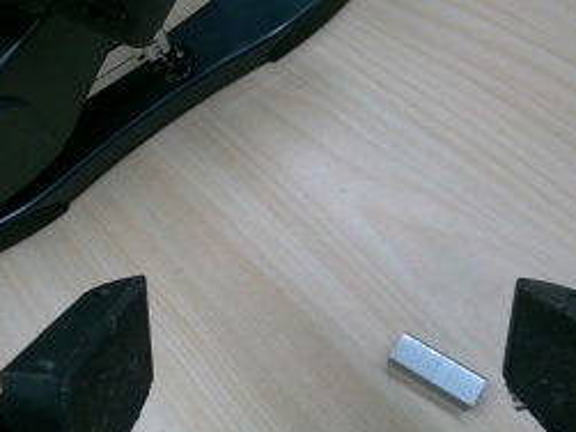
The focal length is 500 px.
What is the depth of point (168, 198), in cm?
23.9
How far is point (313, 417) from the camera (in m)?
0.193
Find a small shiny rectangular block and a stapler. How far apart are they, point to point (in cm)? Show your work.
Small shiny rectangular block: at (418, 359), depth ≈ 18.5 cm
Stapler: at (40, 104), depth ≈ 20.3 cm
Difference in the image plane ≈ 18.1 cm
Depth difference = 20.3 - 18.5 = 1.8 cm
Straight-line distance = √(difference in the image plane² + depth difference²) = √(18.1² + 1.8²) = 18.2 cm
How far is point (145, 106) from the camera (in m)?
0.244
